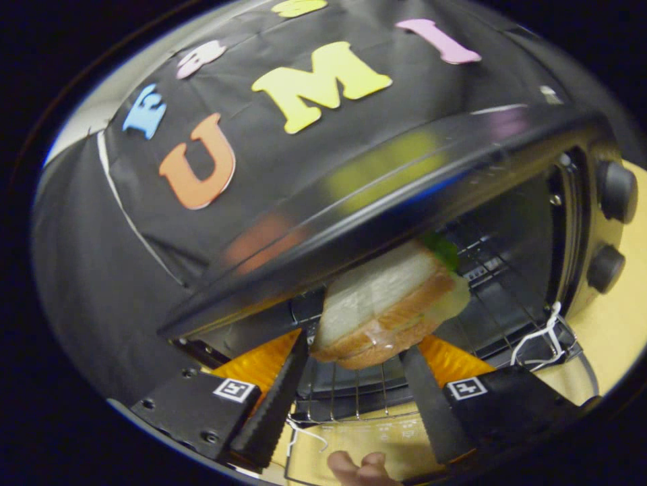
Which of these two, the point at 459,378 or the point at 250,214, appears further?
the point at 250,214

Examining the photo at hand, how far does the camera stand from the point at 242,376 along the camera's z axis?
0.266ft

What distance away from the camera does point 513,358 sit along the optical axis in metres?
0.111

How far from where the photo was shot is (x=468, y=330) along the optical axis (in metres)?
0.172

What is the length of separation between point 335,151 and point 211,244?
51.4 cm

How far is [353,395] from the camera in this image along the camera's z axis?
184 mm

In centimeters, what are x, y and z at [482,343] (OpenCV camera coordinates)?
(15.1, 11.2, 15.2)

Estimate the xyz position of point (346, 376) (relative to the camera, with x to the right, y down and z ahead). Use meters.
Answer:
(0.021, 0.176, 0.210)

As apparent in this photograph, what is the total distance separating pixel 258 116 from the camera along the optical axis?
535 mm

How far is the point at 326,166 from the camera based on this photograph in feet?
1.779

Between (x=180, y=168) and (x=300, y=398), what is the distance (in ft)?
2.690

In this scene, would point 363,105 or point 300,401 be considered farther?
point 363,105

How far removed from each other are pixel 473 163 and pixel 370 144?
51.1 centimetres

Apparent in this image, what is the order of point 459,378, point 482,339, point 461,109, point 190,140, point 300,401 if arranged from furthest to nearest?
point 190,140 → point 461,109 → point 300,401 → point 482,339 → point 459,378

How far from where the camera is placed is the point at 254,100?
521 millimetres

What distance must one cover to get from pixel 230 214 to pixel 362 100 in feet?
1.743

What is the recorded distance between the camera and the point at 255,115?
535 millimetres
